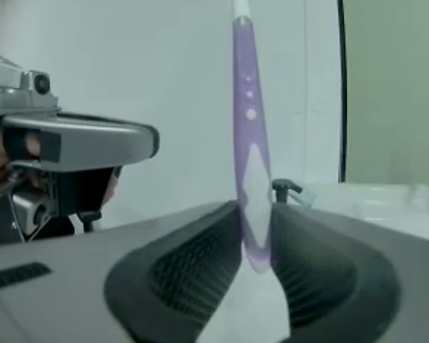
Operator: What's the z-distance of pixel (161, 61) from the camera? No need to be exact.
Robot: ~746 mm
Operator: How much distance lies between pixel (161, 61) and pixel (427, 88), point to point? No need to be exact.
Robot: ~942 mm
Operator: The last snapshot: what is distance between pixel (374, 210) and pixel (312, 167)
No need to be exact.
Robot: ~193 mm
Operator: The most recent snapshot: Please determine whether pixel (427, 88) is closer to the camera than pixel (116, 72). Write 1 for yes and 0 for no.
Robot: 1
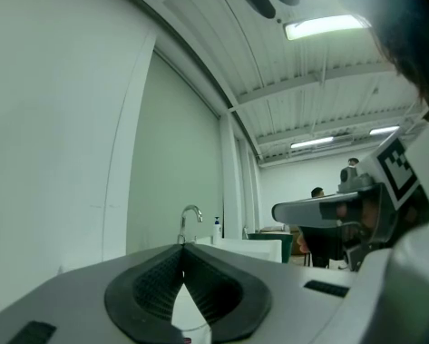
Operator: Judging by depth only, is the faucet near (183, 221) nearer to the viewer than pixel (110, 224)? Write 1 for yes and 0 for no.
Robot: 0
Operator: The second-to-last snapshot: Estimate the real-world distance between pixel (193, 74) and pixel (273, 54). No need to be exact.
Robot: ~276 mm
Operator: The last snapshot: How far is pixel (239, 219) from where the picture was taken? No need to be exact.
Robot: ~1802 mm
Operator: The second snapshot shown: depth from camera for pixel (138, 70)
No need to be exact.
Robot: ~614 mm
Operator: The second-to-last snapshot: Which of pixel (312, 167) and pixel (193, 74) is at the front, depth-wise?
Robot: Pixel (312, 167)
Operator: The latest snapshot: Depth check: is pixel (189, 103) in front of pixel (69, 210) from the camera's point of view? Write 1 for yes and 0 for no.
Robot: 0
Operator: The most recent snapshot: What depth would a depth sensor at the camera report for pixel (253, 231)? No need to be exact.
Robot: ~2484 mm
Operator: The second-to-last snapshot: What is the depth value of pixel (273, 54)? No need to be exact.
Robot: ~544 mm
